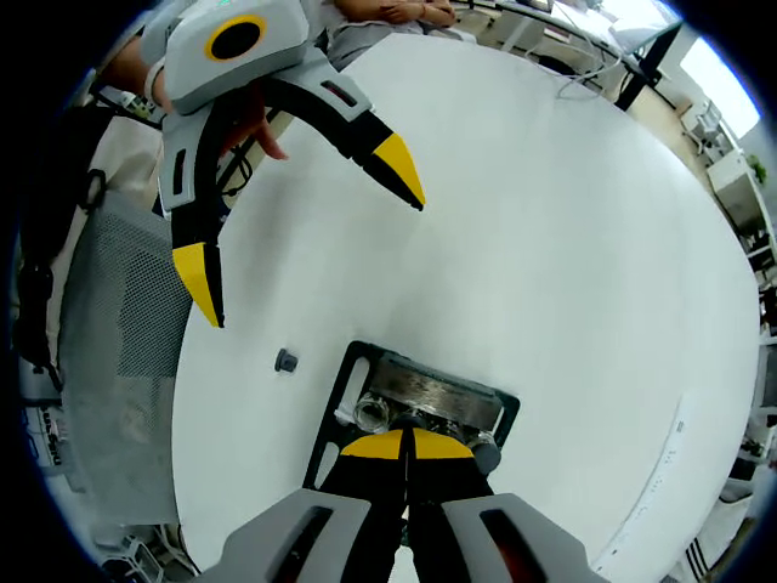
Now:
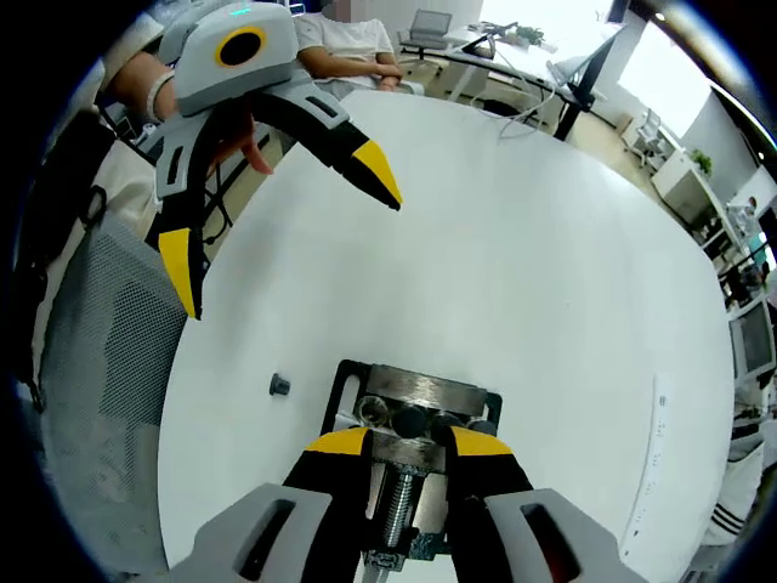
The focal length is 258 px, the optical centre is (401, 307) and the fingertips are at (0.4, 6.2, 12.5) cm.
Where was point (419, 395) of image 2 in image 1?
[426, 400]
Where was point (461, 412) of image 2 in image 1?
[470, 424]
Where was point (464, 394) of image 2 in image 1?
[476, 404]
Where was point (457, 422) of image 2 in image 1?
[458, 434]
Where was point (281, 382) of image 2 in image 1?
[288, 358]
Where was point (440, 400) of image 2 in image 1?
[448, 408]
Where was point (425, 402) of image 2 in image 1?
[432, 409]
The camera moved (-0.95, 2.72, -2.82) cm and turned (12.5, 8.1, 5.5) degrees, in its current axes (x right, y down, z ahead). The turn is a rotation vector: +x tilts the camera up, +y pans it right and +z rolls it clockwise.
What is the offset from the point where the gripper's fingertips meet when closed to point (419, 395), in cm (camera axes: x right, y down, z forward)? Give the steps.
In image 1: (426, 400)
Lens distortion: small
Corrected for the turn = (426, 400) rotated by (-12.5, -8.1, -5.5) degrees = (403, 468)
Shift in y = 468 - 395 = 73 px
Pixels from centre = 468 - 307 = 161 px
Depth = (focal length * move down - pixels from centre * move ahead) / shift = (258 * 2.72 - 161 * (-2.82)) / 73 = (701.76 - (-454.02)) / 73 = 1155.78 / 73 = 15.8 cm
Right of the camera ~ 1.2 cm
Down from the camera ~ 5.7 cm
Offset = (right, down, depth) - fingertips = (1.2, 5.7, 15.8) - (0.4, 6.2, 12.5) = (0.8, -0.5, 3.3) cm
Would the fingertips close on that exact spot? no
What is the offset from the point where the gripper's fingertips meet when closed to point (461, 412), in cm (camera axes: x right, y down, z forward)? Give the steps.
In image 1: (470, 424)
Lens distortion: small
Corrected for the turn = (470, 424) rotated by (-12.5, -8.1, -5.5) degrees = (453, 489)
Shift in y = 489 - 412 = 77 px
Pixels from centre = 489 - 307 = 182 px
Depth = (focal length * move down - pixels from centre * move ahead) / shift = (258 * 2.72 - 182 * (-2.82)) / 77 = (701.76 - (-513.24)) / 77 = 1215 / 77 = 15.8 cm
Right of the camera ~ 4.0 cm
Down from the camera ~ 7.0 cm
Offset = (right, down, depth) - fingertips = (4.0, 7.0, 15.8) - (0.4, 6.2, 12.5) = (3.6, 0.8, 3.3) cm
Would the fingertips close on that exact spot? no
